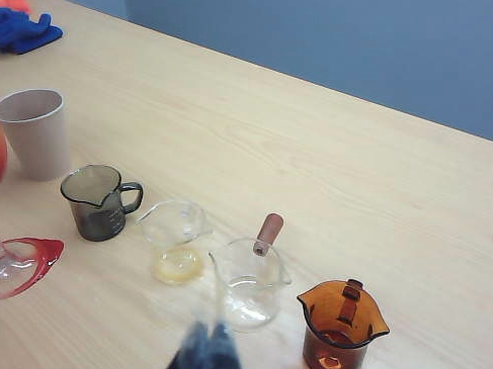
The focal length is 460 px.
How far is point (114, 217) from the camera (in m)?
0.48
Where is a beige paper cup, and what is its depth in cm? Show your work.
Position in the image: (28, 114)
Endpoints: (27, 90), (37, 180)
Apparent size = √((37 - 27)² + (180 - 90)²) = 91 px
Real size ≈ 11.0 cm
Distance = focal length · real size / apparent size = 460 · 11.0 / 91 = 55.6 cm
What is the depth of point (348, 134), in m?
0.66
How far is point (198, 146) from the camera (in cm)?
63.2
